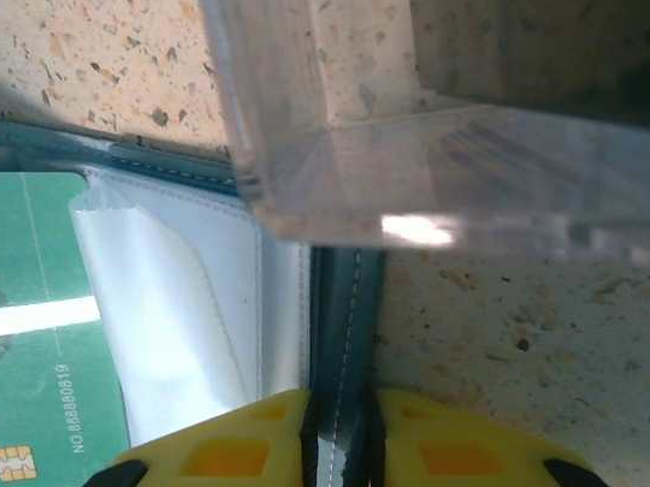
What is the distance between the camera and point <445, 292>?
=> 7.9 centimeters
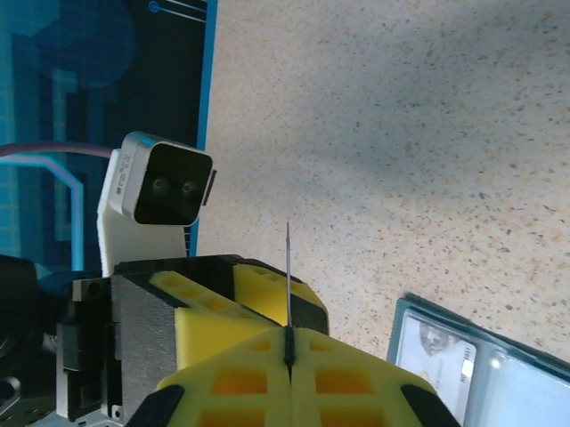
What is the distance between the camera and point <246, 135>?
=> 52.0 centimeters
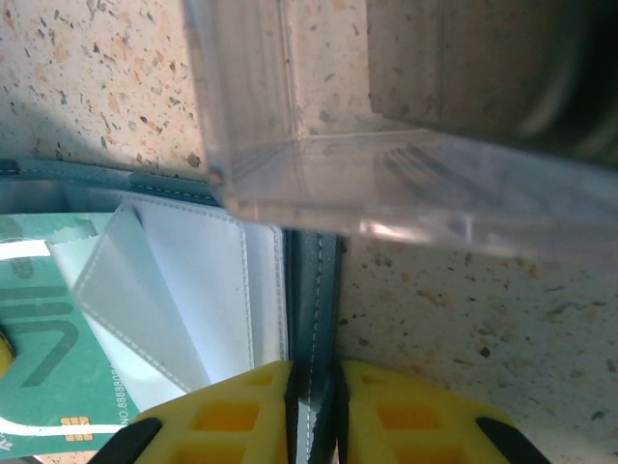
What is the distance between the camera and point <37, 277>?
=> 10.3 centimeters
